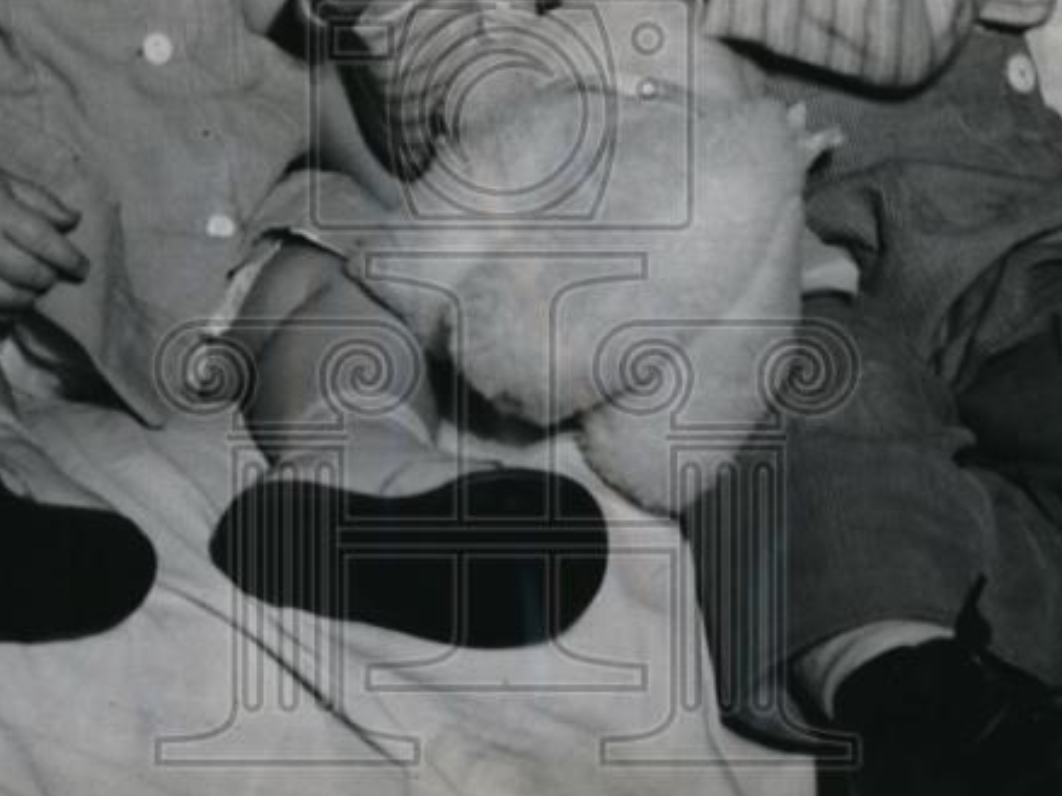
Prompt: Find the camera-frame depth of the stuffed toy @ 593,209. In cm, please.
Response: 149.8 cm

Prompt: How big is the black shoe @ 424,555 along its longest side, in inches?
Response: 5.2 in

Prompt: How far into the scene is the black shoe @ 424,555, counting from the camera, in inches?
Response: 57.8 in

